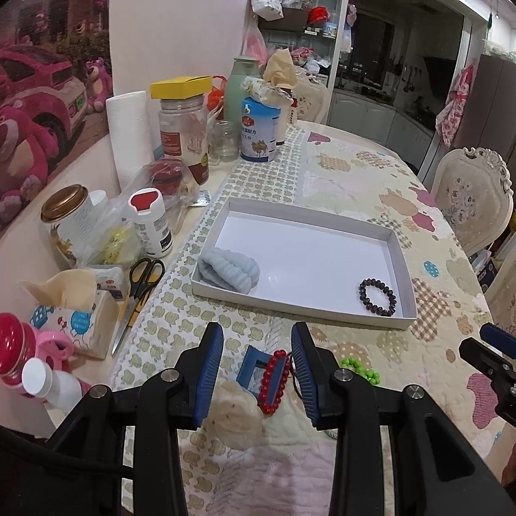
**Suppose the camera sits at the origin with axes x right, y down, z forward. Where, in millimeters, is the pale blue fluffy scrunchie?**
[-40, 4, 330]

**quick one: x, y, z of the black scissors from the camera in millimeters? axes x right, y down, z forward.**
[-173, 31, 336]

